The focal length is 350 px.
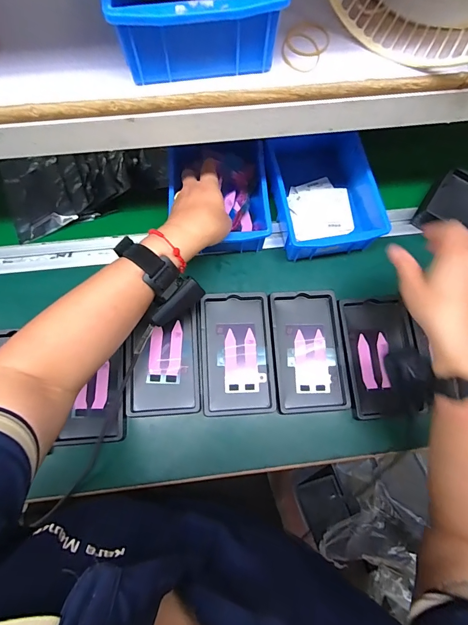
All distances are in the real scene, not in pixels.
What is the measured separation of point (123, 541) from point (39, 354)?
0.555 feet

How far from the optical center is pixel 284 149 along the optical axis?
532 mm

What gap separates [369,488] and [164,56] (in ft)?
2.583

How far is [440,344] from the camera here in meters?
0.331

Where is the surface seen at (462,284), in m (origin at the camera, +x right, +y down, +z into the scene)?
(0.212, -0.026, 0.326)

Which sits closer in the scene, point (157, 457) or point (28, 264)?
point (157, 457)

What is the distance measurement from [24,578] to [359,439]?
0.373 m

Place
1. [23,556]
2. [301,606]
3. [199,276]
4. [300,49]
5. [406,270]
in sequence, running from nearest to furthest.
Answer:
[23,556]
[301,606]
[300,49]
[406,270]
[199,276]

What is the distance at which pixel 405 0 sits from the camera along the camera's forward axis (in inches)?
12.13

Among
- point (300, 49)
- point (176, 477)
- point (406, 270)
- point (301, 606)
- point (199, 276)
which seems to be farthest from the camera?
point (199, 276)

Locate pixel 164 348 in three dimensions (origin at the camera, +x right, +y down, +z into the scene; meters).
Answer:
(-0.093, 0.048, 0.468)

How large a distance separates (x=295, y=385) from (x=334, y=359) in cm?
6.4

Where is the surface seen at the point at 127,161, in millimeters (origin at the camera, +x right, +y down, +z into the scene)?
(-153, -217, 504)

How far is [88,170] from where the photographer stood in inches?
19.54

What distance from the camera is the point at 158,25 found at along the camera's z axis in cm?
24.5

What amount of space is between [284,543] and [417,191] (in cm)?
52.8

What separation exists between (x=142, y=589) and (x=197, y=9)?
14.58 inches

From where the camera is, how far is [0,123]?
0.994 feet

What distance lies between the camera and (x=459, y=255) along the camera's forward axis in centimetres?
33.1

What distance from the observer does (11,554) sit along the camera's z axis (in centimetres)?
20.8

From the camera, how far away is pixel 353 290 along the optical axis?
1.618 feet

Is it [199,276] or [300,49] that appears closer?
[300,49]

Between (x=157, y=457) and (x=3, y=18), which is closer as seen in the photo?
(x=3, y=18)
